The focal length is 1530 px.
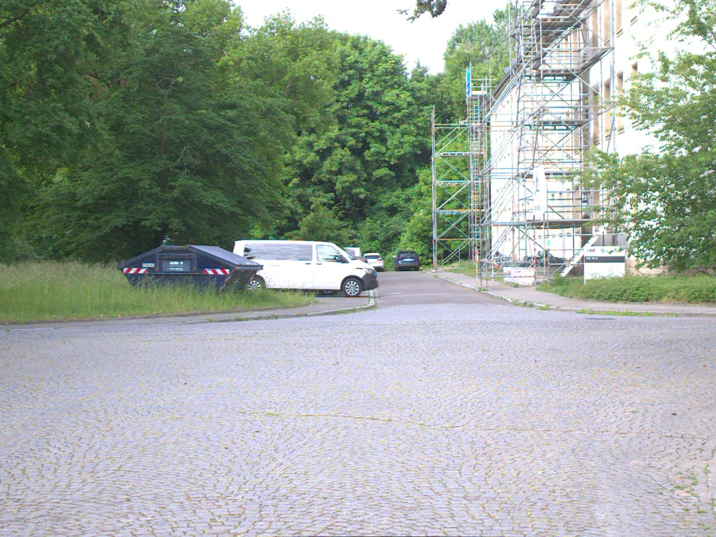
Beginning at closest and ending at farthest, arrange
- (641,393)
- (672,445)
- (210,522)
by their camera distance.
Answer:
1. (210,522)
2. (672,445)
3. (641,393)

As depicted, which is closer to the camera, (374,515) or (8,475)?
(374,515)

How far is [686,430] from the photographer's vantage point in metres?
12.9

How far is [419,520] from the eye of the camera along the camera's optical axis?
28.6 ft

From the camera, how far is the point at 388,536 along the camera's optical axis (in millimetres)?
8223

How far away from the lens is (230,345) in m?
24.0

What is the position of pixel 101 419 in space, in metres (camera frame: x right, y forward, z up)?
(-2.29, 13.73, -1.34)

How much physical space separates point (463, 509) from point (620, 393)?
7154 mm

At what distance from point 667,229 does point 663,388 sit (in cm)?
2654

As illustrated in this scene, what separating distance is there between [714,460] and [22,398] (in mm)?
7759

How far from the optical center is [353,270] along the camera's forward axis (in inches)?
2102

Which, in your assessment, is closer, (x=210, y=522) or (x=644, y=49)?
(x=210, y=522)

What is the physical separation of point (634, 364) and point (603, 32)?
44.7m

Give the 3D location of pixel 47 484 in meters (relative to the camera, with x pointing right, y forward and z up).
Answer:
(-2.07, 10.28, -1.43)

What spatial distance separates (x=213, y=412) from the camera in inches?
560

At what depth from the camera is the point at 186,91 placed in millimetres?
71090

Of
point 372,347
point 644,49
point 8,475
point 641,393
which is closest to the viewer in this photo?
point 8,475

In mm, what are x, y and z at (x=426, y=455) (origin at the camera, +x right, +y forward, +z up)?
(506, 11307, -1373)

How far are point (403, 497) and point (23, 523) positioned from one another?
89.3 inches

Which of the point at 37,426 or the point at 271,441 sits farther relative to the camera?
the point at 37,426

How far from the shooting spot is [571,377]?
696 inches

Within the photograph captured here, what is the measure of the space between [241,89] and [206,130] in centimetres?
516

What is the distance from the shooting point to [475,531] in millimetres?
8332
